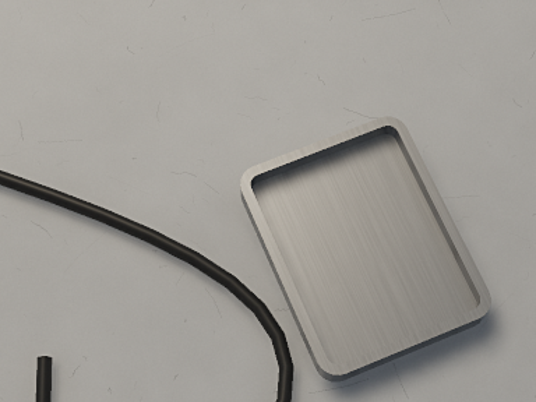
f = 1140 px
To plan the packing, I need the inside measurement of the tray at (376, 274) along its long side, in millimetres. 96
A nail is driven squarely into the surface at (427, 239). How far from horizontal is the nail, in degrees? 90
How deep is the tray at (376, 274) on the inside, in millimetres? 9
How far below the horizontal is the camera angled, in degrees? 68
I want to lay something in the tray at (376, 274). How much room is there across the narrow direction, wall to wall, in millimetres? 73
